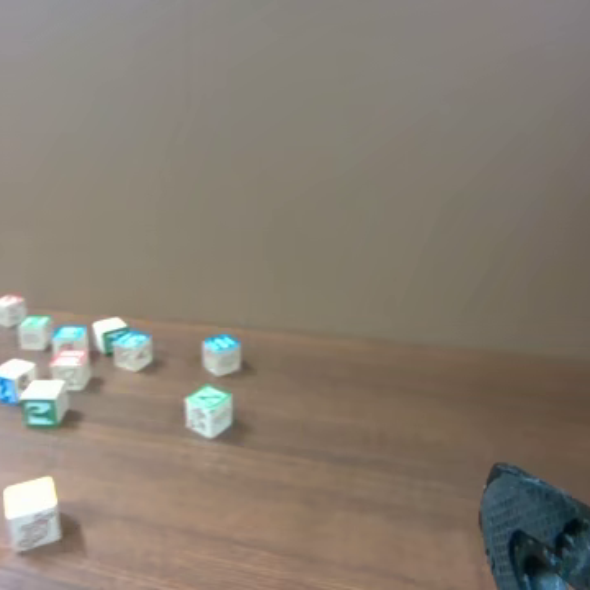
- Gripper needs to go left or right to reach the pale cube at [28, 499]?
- Left
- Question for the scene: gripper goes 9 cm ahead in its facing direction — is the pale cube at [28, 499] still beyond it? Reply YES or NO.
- YES
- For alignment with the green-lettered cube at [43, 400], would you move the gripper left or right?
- Left
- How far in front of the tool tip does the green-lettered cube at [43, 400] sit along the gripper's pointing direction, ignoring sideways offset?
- 30 cm
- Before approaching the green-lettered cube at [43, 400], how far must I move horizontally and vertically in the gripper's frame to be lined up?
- 16 cm left, 20 cm down
